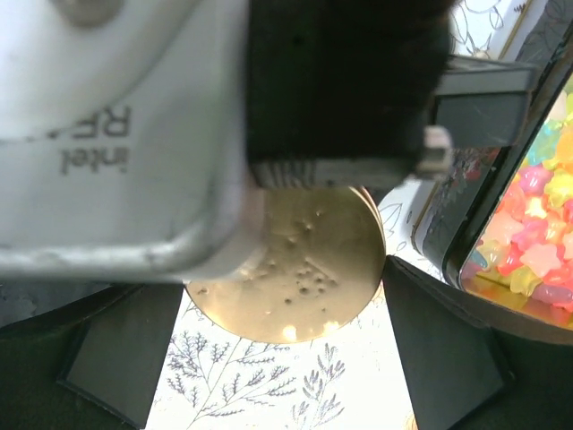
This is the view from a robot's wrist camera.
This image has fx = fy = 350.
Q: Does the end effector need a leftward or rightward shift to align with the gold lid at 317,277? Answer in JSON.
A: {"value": "right"}
